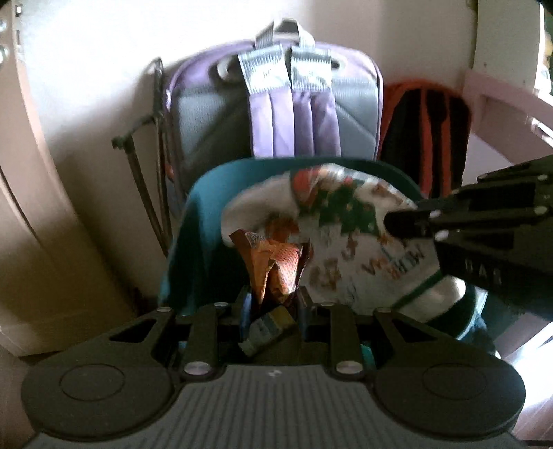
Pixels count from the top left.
(1) Checking: how far is the surface at column 87, row 269 from my camera right now? I need it in cm. Number only.
Solution: 54.4
(2) I'd like the distance from the camera to the teal bin at column 204, row 235. I need it in cm. Number only.
Solution: 25.5
(3) From this vantage point, how far off is the surface at column 347, row 134? I need it in cm. Number only.
Solution: 31.7
